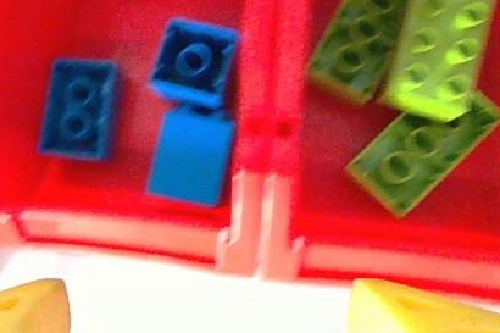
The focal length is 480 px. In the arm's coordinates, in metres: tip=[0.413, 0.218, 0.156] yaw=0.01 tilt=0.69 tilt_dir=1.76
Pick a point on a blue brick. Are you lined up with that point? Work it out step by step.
Blue brick: at (79, 117)
Where the gripper would land if lowered vertically: (246, 267)
Offset right in the image ≈ -0.080 m
Offset up in the image ≈ 0.070 m
Image right, in the arm's axes = (cos(yaw), sin(yaw)) = (cos(0.01), sin(0.01)) = (1.000, 0.010)
Image up, in the arm's axes = (-sin(yaw), cos(yaw)) = (-0.010, 1.000)
Move = offset right × image right + offset up × image up = -0.080 × (1.000, 0.010) + 0.070 × (-0.010, 1.000) = (-0.081, 0.069) m
Target = tip + move = (0.413, 0.218) + (-0.081, 0.069) = (0.332, 0.287) m
Distance to move = √((-0.081)² + 0.069²) = 0.106 m
Lined up (within 0.02 m)? 0.106 ≥ 0.02, so no
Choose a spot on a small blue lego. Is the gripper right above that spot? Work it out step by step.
Small blue lego: at (190, 165)
Where the gripper would land if lowered vertically: (246, 267)
Offset right in the image ≈ -0.024 m
Offset up in the image ≈ 0.043 m
Image right, in the arm's axes = (cos(yaw), sin(yaw)) = (cos(0.01), sin(0.01)) = (1.000, 0.010)
Image up, in the arm's axes = (-sin(yaw), cos(yaw)) = (-0.010, 1.000)
Move = offset right × image right + offset up × image up = -0.024 × (1.000, 0.010) + 0.043 × (-0.010, 1.000) = (-0.024, 0.043) m
Target = tip + move = (0.413, 0.218) + (-0.024, 0.043) = (0.389, 0.261) m
Distance to move = √((-0.024)² + 0.043²) = 0.049 m
Lined up (within 0.02 m)? 0.049 ≥ 0.02, so no
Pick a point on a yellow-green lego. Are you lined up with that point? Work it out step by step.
Yellow-green lego: at (440, 46)
Where the gripper would land if lowered vertically: (246, 267)
Offset right in the image ≈ 0.082 m
Offset up in the image ≈ 0.087 m
Image right, in the arm's axes = (cos(yaw), sin(yaw)) = (cos(0.01), sin(0.01)) = (1.000, 0.010)
Image up, in the arm's axes = (-sin(yaw), cos(yaw)) = (-0.010, 1.000)
Move = offset right × image right + offset up × image up = 0.082 × (1.000, 0.010) + 0.087 × (-0.010, 1.000) = (0.081, 0.088) m
Target = tip + move = (0.413, 0.218) + (0.081, 0.088) = (0.494, 0.306) m
Distance to move = √(0.081² + 0.088²) = 0.120 m
Lined up (within 0.02 m)? 0.120 ≥ 0.02, so no
